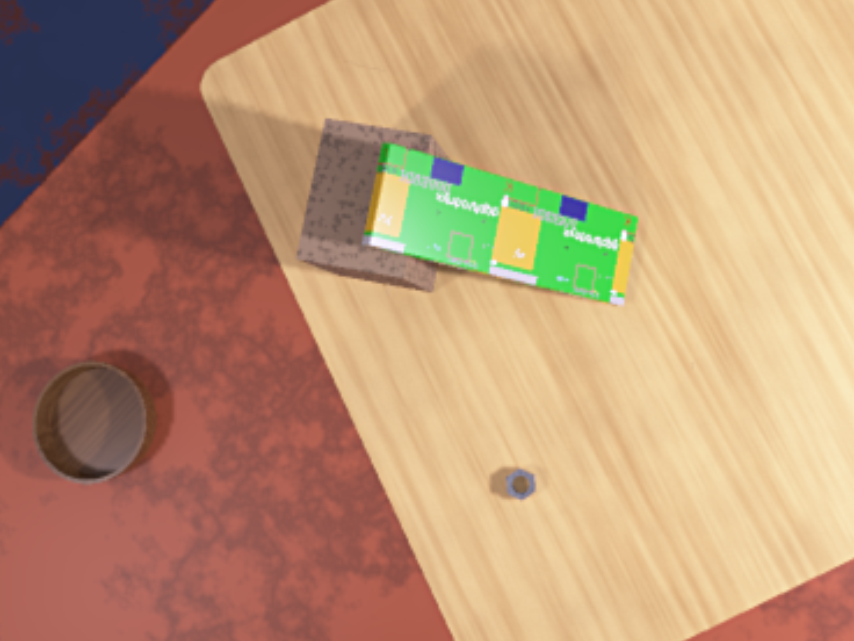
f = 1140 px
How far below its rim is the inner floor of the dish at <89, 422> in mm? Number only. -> 13
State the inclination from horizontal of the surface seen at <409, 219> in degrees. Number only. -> 41
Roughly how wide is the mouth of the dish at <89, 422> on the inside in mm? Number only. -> 55
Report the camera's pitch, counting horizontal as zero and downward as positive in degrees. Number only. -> 80
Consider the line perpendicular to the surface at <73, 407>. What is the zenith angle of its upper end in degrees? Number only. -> 0
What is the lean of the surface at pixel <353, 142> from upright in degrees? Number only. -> 90
